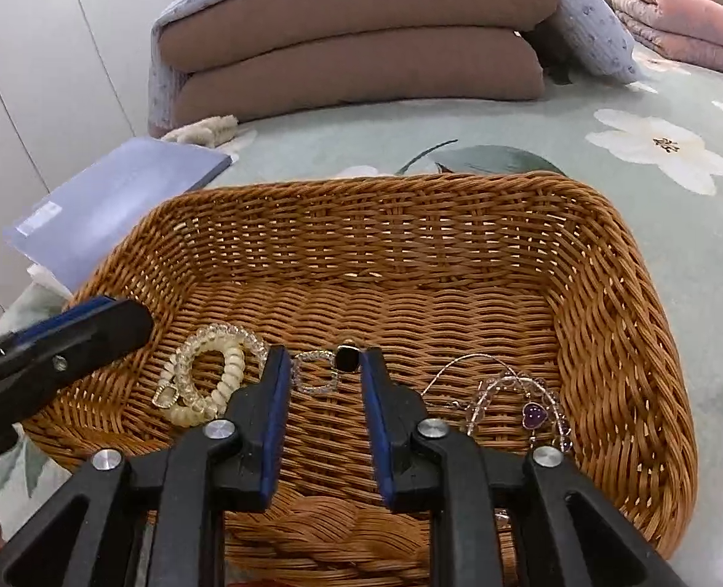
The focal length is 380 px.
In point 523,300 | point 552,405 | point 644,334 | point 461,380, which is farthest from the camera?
point 523,300

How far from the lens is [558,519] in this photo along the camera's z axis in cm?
5.3

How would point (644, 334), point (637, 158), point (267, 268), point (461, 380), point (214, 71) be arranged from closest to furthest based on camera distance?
point (644, 334)
point (461, 380)
point (267, 268)
point (637, 158)
point (214, 71)

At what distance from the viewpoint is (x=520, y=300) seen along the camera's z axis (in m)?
0.19

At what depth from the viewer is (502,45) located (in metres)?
0.40

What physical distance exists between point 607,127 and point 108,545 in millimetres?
509

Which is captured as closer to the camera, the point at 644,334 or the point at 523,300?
the point at 644,334

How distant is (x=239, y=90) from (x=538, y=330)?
544 mm

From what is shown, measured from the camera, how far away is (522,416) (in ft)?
0.47

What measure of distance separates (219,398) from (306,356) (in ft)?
0.15

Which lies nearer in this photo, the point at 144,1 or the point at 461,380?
the point at 461,380

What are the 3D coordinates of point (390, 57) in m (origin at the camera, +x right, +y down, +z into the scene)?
(0.046, -0.315, 0.437)

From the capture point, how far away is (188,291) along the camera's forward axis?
0.25 metres

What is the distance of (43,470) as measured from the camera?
0.16m

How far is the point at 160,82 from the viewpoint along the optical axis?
1.761 ft

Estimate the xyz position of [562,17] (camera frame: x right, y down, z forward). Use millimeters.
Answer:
(300, -378, 373)

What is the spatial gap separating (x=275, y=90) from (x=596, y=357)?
53.8cm

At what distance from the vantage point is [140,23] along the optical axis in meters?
0.97

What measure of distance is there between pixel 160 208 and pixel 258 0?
0.41m

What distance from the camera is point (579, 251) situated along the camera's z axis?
165 mm

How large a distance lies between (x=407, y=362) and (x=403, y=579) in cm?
11.0

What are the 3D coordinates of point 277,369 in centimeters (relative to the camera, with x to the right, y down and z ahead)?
(-2.3, 2.2, 10.2)

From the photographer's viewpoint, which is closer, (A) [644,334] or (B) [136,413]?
(A) [644,334]
